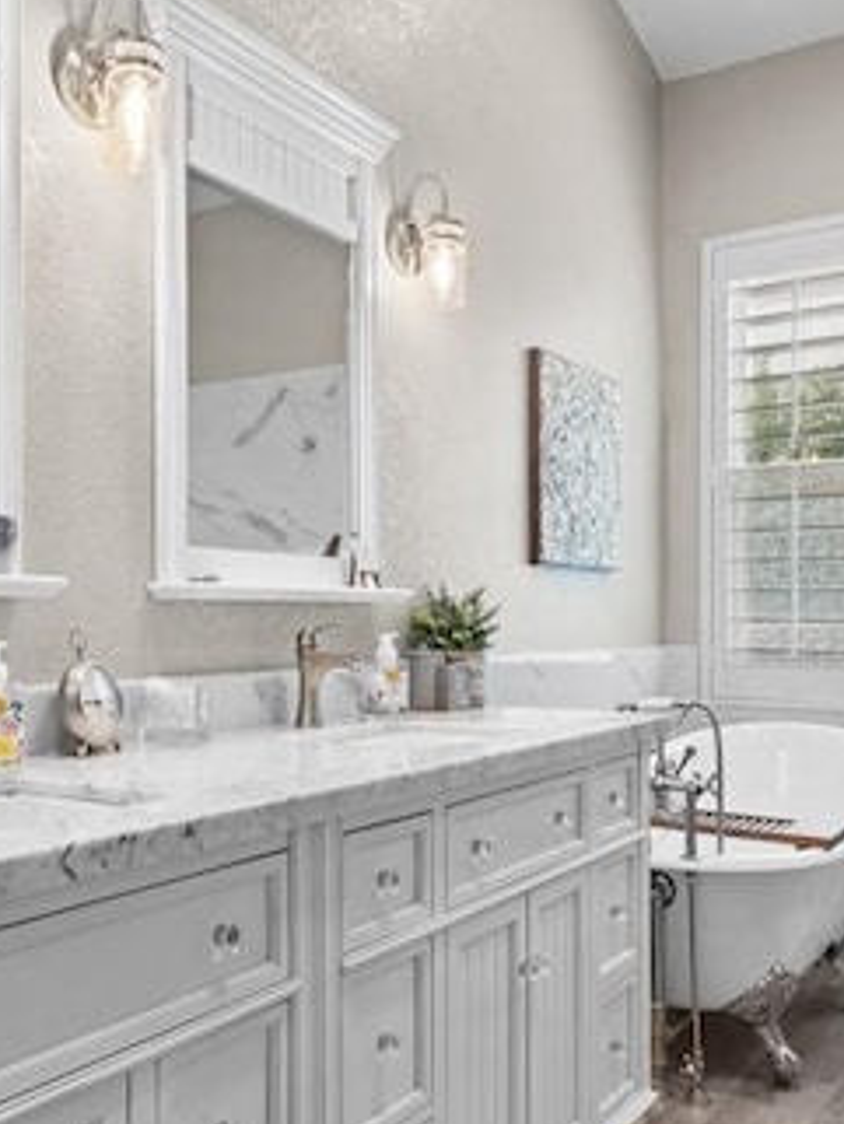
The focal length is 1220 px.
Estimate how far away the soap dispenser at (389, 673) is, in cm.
257.8
